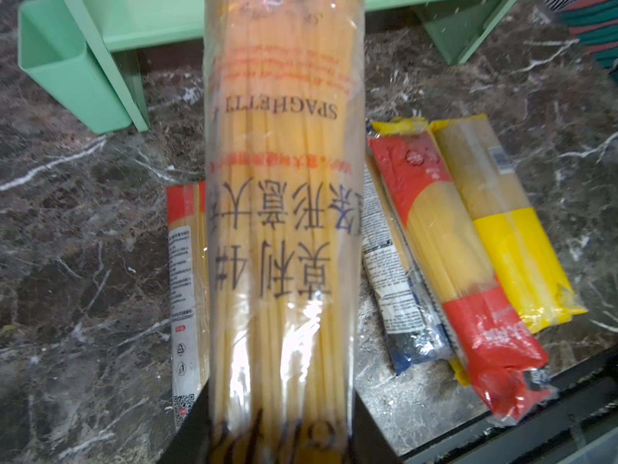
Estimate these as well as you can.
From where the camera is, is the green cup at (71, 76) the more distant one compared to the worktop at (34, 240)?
Nope
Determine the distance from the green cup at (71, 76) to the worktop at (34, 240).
17.4 cm
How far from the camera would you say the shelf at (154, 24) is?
21.8 cm
